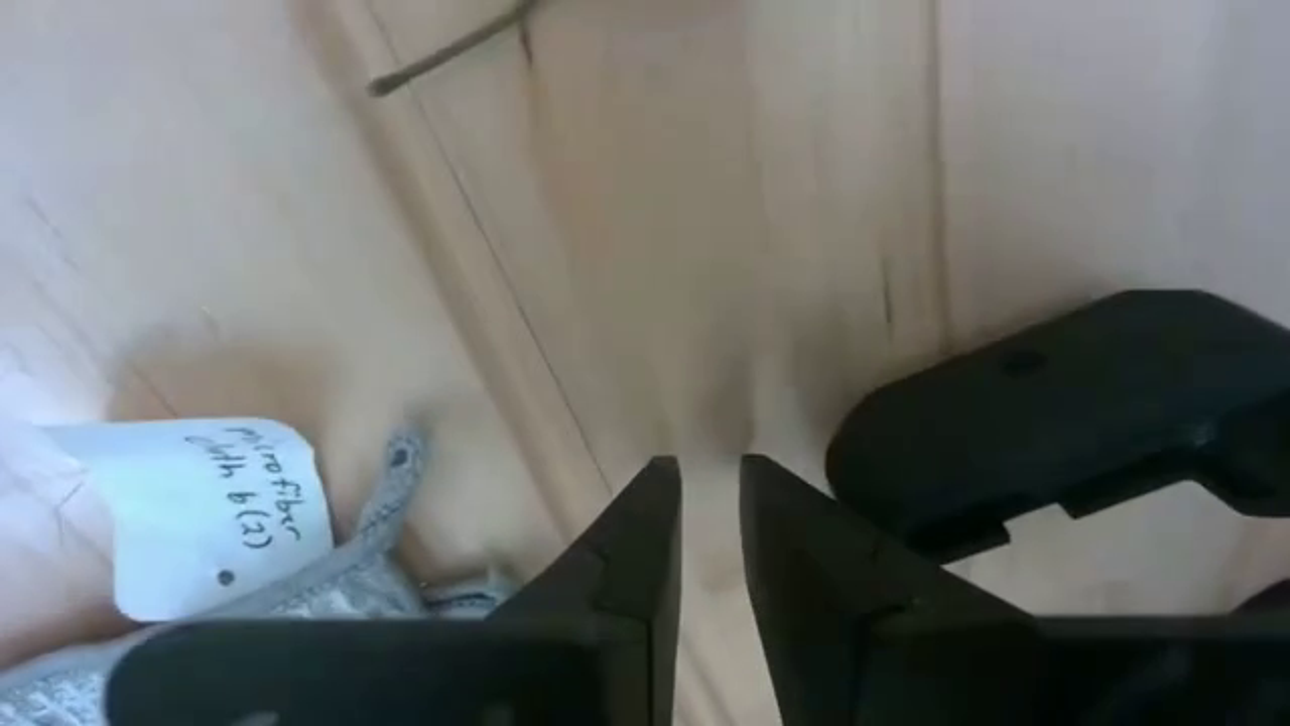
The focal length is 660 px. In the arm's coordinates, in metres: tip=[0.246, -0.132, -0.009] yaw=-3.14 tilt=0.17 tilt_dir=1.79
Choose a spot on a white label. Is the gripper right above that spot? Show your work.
White label: pixel (224, 513)
Spot straight below the gripper: (707, 462)
Gap right in the picture: about -0.079 m
Gap up in the picture: about -0.003 m
Picture right, in the arm's axes = (cos(yaw), sin(yaw)) = (cos(-3.14), sin(-3.14)) = (-1.000, -0.002)
Picture up, in the arm's axes = (-sin(yaw), cos(yaw)) = (0.002, -1.000)
Move = gap right * picture right + gap up * picture up = -0.079 * (-1.000, -0.002) + (-0.003) * (0.002, -1.000) = (0.079, 0.003) m
Goal = tip + move = (0.246, -0.132) + (0.079, 0.003) = (0.325, -0.129) m
Distance to move = sqrt(0.079^2 + 0.003^2) = 0.079 m
Lined up (within 0.02 m)? 0.079 >= 0.02, so no
